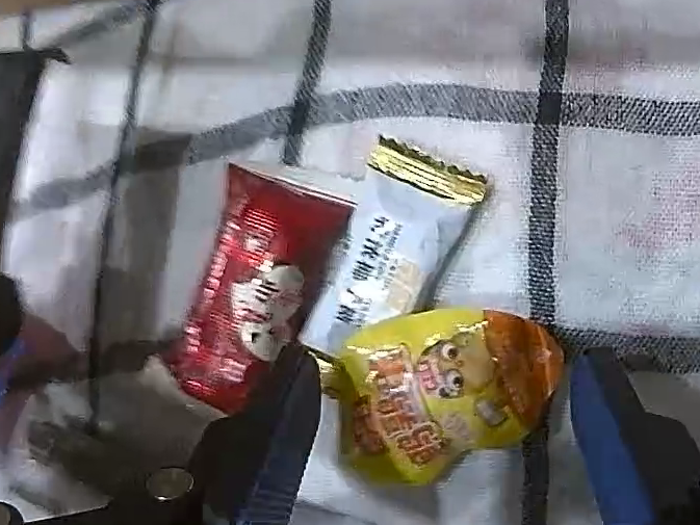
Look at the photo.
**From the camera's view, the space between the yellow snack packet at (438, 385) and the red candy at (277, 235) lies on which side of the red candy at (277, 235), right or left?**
right

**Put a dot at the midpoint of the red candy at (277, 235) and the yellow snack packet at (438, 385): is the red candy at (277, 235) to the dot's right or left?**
left

